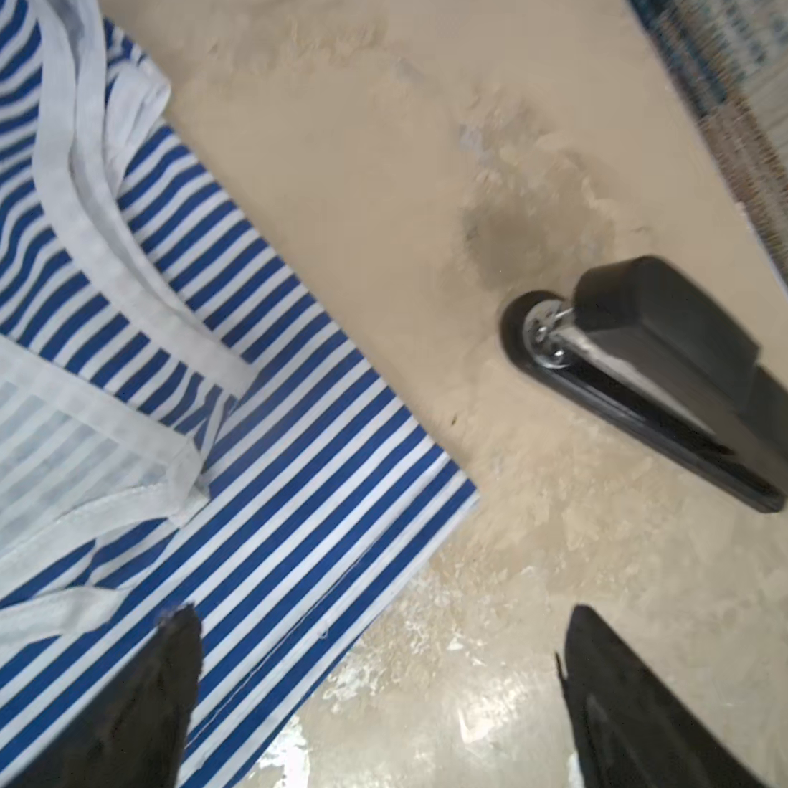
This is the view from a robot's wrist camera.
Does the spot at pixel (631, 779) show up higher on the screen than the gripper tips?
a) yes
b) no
b
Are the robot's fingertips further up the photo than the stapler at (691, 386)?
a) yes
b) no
b
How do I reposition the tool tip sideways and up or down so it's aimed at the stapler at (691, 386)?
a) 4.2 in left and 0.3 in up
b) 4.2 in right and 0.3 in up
b
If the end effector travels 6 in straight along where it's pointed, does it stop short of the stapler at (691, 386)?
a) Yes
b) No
b
